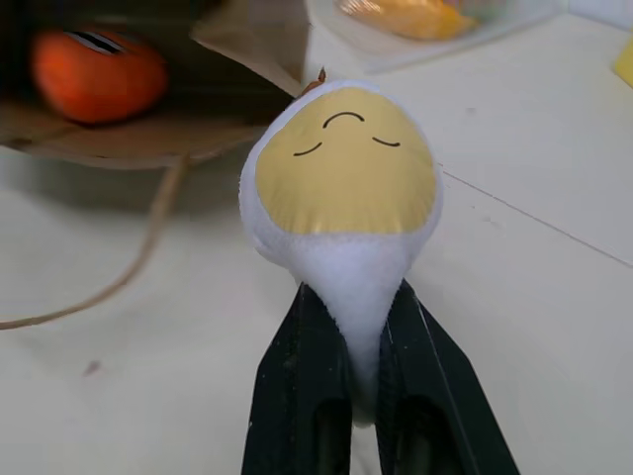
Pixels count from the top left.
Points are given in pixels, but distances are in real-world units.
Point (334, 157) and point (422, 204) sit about 0.8 inches from each other.
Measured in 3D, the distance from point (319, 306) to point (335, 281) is 0.2 inches.
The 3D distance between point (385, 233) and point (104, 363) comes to 6.2 inches.
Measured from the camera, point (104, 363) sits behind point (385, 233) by 4.0 inches.
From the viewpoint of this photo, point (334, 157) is 3.4 inches away.
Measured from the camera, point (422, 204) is 3.3 inches away.
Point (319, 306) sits 2.8 inches from the camera.
